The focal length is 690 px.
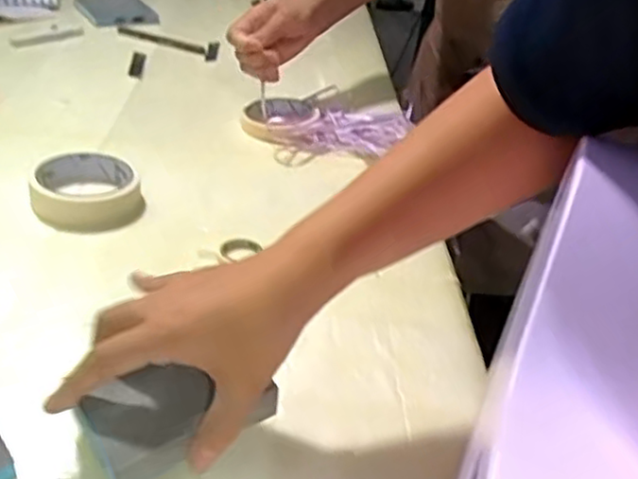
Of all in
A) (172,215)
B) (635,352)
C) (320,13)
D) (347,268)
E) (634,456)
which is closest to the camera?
(634,456)

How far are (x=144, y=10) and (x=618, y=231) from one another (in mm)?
927

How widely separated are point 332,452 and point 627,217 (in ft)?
0.720

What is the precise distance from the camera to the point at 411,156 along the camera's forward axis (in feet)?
1.246

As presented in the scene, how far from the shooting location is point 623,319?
0.253m

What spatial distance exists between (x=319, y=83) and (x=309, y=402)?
0.744 meters

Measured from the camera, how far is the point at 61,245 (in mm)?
542

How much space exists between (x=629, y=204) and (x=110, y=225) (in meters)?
0.435

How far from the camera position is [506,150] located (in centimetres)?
37.3

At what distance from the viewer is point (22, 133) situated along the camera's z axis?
703 millimetres

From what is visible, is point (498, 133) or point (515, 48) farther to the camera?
point (498, 133)

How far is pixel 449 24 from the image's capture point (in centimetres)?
99.6

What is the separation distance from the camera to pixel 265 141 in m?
0.746

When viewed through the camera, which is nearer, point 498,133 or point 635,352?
point 635,352

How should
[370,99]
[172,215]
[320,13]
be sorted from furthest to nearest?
[370,99], [320,13], [172,215]

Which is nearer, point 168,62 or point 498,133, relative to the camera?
point 498,133

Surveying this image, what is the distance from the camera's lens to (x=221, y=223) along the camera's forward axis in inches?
23.37

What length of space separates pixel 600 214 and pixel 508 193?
11.9 centimetres

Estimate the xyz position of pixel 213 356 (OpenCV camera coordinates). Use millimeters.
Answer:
(-53, 58, 342)

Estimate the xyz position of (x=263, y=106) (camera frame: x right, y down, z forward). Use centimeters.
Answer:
(-6.4, -15.2, 79.2)

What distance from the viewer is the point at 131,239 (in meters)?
0.554

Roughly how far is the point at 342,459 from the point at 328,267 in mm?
124

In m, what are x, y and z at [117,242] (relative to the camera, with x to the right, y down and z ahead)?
(-0.162, 0.003, 0.552)
